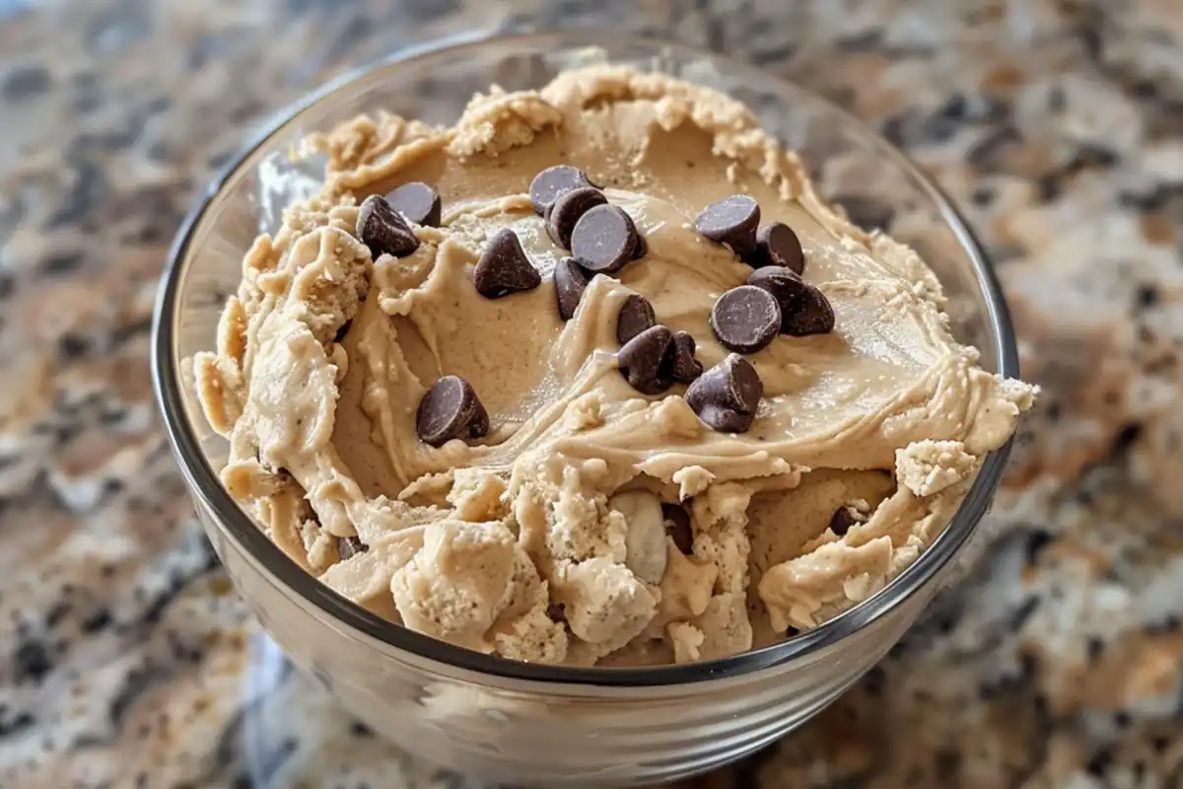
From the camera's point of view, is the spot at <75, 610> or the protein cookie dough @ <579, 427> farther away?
The spot at <75, 610>
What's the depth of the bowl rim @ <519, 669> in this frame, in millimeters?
About 224 mm
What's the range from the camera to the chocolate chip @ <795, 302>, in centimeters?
About 26.1 cm
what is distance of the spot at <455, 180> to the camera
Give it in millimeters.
About 286 mm
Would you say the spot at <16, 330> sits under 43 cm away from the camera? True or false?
True
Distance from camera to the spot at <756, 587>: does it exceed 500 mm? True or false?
False
